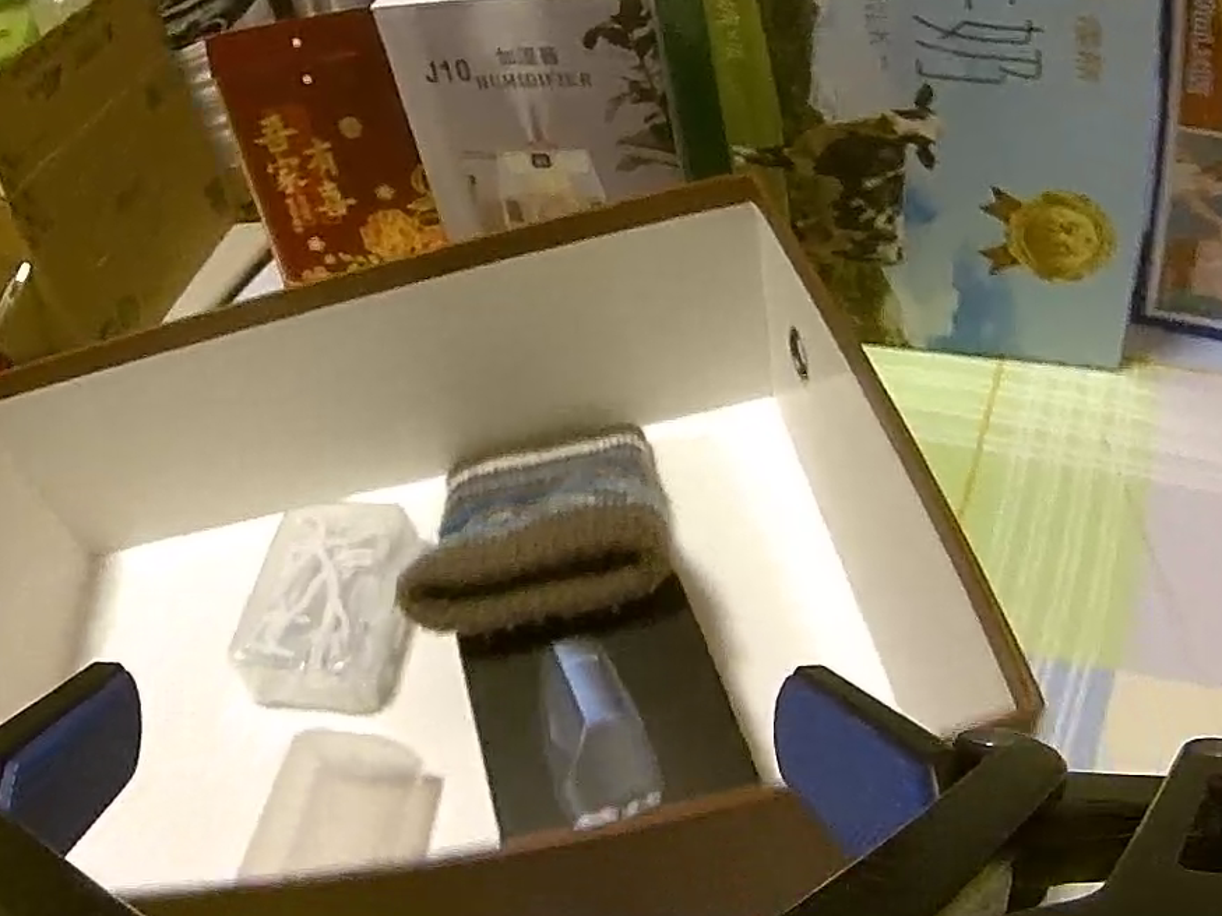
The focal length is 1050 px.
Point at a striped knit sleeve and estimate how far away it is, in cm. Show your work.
Location: (546, 550)
Edges: (403, 573), (670, 510)
Apparent span = √((670 − 403)² + (573 − 510)²) = 274 px
Real span ≈ 9.0 cm
Depth = focal length × real span ÷ apparent span = 1050 × 9.0 ÷ 274 = 34.5 cm
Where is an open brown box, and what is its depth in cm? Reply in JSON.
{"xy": [909, 467], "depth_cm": 26.9}
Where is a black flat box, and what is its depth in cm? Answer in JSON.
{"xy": [602, 718], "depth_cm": 31.2}
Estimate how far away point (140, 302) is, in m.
1.279
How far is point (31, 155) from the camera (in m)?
1.081
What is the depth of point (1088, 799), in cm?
7.7
